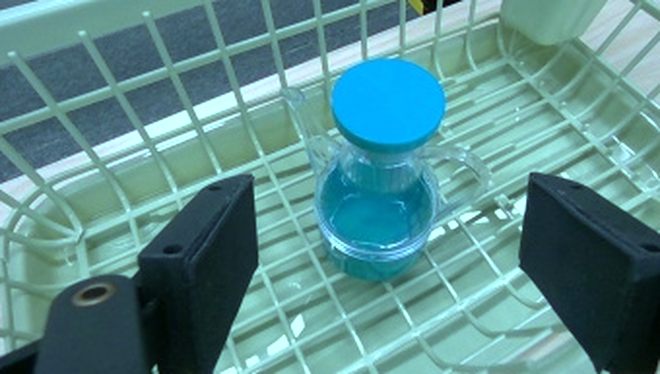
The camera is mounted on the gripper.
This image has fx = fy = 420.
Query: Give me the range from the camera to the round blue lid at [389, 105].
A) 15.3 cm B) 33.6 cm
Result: A
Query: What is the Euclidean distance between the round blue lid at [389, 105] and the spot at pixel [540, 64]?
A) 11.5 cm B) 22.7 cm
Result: B
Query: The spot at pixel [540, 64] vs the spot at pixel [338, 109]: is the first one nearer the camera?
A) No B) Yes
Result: A
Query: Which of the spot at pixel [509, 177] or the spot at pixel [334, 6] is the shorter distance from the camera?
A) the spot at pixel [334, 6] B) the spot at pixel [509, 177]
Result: B
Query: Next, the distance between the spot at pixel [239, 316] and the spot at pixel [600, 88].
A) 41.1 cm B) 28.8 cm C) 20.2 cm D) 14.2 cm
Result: B
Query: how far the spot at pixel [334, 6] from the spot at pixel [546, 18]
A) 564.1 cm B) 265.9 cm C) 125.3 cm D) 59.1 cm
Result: C
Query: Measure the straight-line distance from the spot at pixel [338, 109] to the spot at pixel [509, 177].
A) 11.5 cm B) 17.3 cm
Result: B
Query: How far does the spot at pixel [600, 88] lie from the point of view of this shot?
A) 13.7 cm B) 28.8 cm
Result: B
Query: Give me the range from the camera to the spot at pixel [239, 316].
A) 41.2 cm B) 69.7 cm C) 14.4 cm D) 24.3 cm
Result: D
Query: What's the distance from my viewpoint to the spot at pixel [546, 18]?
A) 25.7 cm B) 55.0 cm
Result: A
